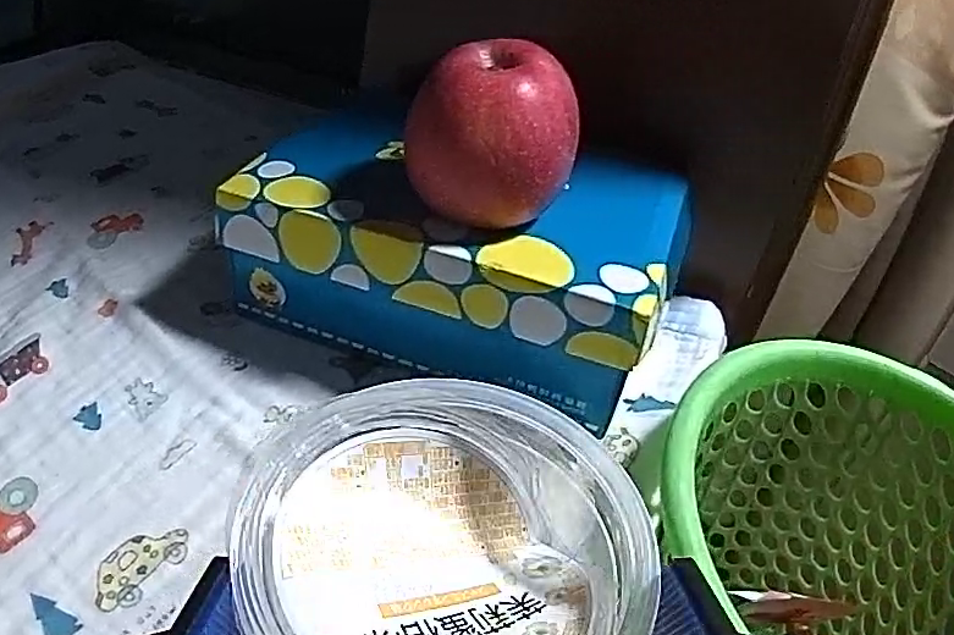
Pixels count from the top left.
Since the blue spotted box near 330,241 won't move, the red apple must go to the left in the image to meet it.
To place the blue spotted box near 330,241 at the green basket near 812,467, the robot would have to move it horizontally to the right in the image.
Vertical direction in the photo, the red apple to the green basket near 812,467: down.
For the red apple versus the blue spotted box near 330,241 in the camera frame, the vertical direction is up.
